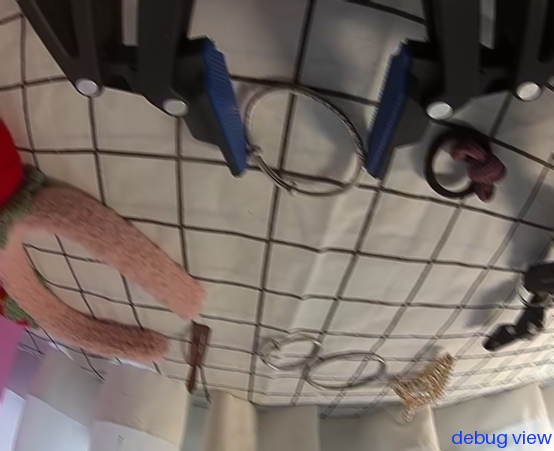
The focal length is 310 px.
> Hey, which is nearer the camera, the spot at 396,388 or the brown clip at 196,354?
brown clip at 196,354
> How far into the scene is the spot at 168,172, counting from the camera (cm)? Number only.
13.7
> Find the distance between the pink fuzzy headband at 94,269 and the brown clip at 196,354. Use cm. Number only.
9.7
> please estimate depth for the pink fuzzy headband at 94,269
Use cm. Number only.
18.2
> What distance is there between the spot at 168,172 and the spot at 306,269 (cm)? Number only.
8.7
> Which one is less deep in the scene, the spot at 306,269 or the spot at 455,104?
spot at 455,104
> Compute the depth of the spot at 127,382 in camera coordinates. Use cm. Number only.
24.1
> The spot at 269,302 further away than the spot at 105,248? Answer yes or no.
yes
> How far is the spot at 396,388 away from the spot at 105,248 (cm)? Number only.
27.3
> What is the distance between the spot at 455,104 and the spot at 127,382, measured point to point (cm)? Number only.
31.5
